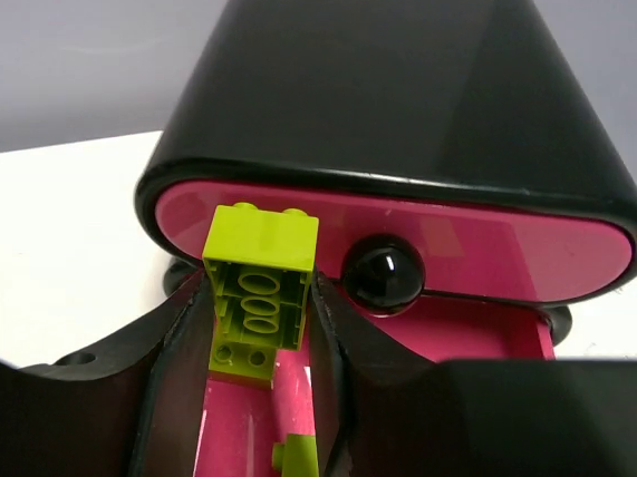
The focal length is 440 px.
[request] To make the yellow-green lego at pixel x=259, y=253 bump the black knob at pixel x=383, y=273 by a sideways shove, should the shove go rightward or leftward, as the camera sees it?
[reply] Rightward
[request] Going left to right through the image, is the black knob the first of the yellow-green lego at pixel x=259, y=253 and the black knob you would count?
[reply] No
